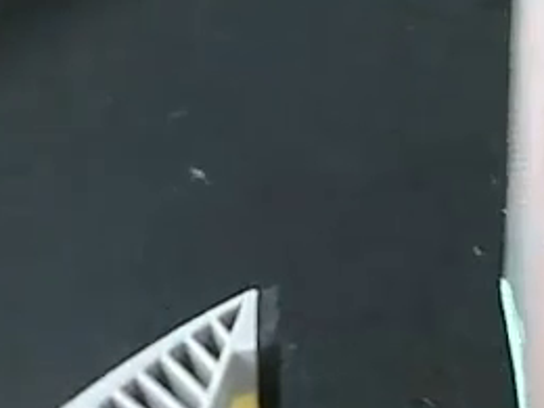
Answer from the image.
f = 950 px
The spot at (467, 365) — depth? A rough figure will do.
Roughly 11 inches.

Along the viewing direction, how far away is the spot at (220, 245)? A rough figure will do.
Roughly 13 inches.

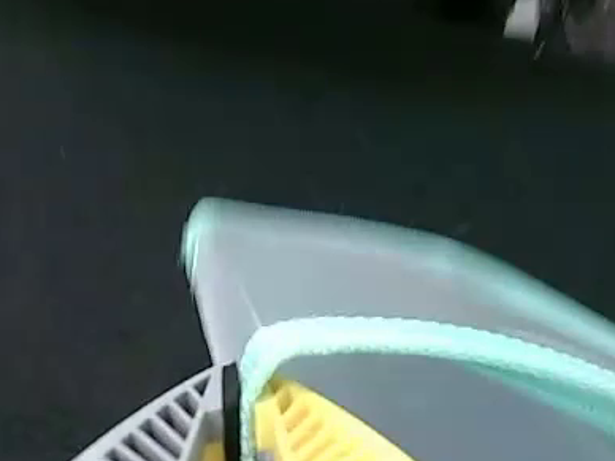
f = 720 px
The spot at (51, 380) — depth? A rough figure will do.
Roughly 11 inches.

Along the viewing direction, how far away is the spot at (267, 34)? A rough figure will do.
Roughly 17 inches.

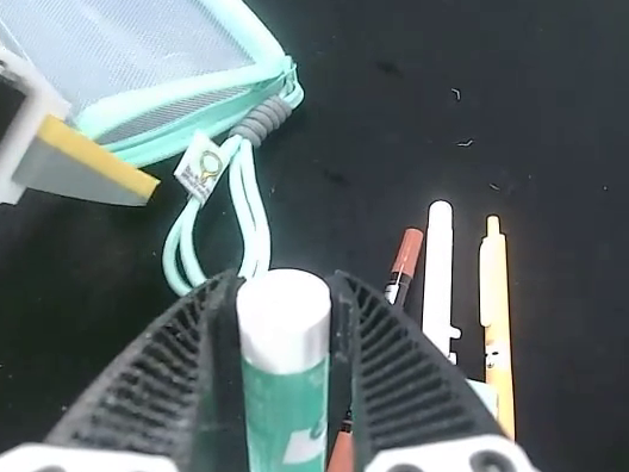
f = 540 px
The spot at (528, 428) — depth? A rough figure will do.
Roughly 9 inches.

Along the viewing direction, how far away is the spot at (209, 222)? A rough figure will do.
Roughly 10 inches.

